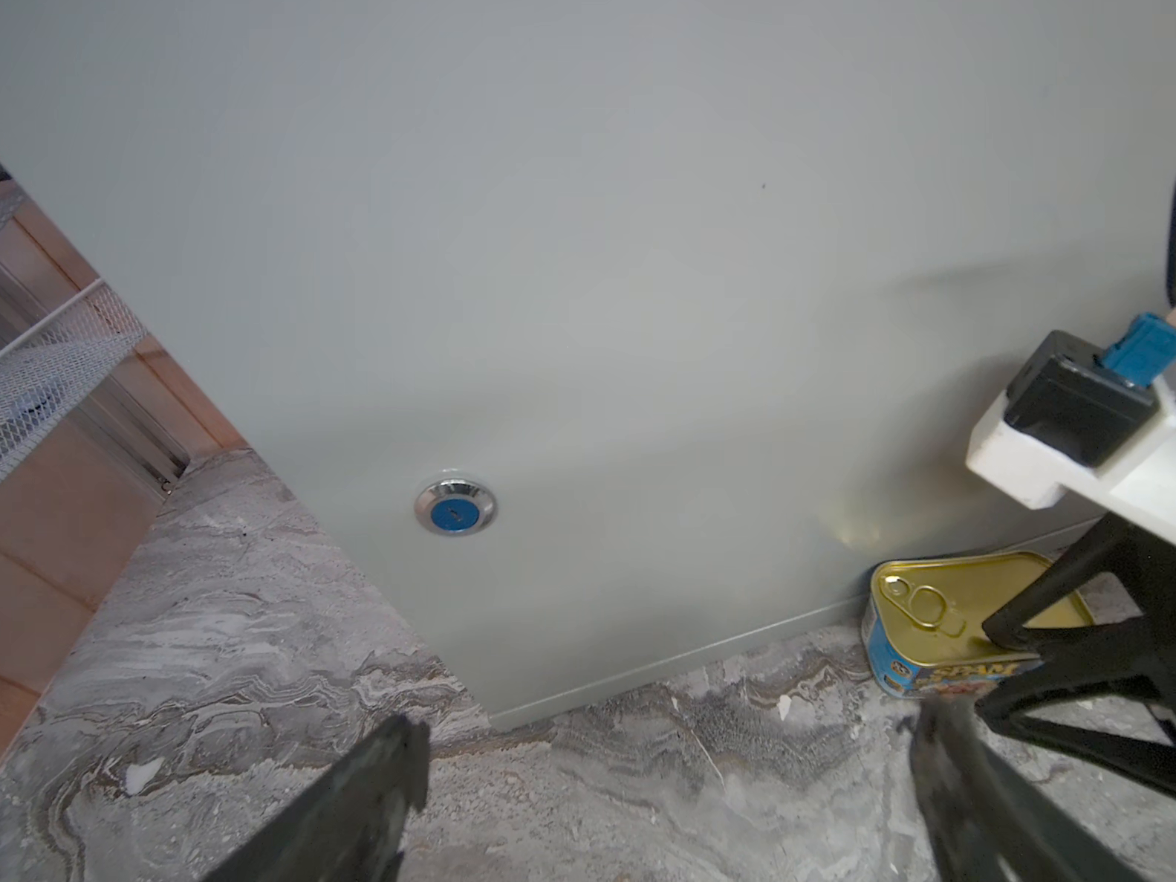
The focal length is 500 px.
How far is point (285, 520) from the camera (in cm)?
43.3
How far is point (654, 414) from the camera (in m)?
0.175
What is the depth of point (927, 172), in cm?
14.4
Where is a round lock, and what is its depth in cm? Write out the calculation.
Position in the image: (456, 505)
Opposite edges: (452, 477), (458, 534)
Apparent span = sqrt((458 - 452)^2 + (534 - 477)^2) = 57 px
True span: about 2.1 cm
Distance from the camera = focal length * true span / apparent span = 500 * 2.1 / 57 = 18.4 cm
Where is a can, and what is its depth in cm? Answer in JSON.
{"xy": [931, 651], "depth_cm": 24.7}
